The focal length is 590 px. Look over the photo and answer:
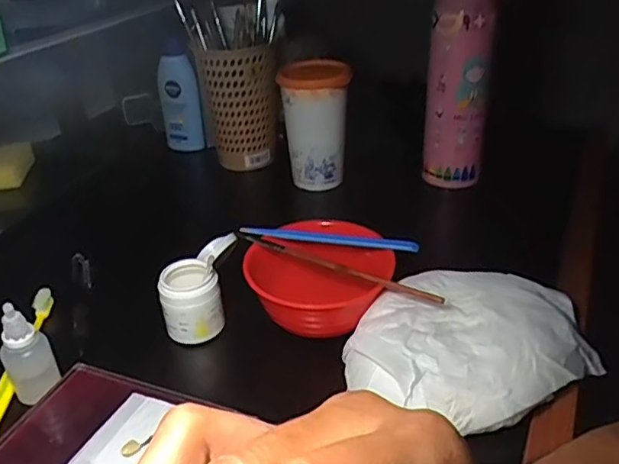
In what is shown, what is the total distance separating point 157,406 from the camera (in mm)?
378

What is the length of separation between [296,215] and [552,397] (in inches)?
14.63

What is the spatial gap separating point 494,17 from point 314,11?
0.527 metres

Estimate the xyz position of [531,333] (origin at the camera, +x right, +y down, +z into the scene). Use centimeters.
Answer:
(14.2, 6.5, 38.0)

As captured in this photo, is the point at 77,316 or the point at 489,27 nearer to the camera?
the point at 77,316

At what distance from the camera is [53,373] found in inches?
15.98

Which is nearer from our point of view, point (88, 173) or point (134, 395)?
point (134, 395)

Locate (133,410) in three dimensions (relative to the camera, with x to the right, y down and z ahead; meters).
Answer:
(-0.113, 0.115, 0.373)

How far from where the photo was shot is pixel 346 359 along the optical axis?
39.8 cm

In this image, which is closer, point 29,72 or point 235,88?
point 235,88

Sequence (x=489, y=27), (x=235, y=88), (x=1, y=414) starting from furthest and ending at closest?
(x=235, y=88), (x=489, y=27), (x=1, y=414)

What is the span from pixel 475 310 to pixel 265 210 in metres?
0.348

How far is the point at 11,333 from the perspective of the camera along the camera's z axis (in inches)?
14.73

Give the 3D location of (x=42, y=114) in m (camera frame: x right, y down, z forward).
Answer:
(-0.381, -0.168, 0.822)

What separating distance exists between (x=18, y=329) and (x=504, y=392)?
30.8 centimetres

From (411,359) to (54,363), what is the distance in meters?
0.246

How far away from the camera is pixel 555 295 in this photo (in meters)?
0.422

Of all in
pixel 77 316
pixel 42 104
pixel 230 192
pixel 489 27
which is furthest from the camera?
pixel 42 104

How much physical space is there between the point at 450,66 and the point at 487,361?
32.4cm

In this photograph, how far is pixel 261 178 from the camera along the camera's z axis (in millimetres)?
707

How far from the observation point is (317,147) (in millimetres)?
619

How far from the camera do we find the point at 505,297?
405 millimetres

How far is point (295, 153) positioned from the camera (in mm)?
639
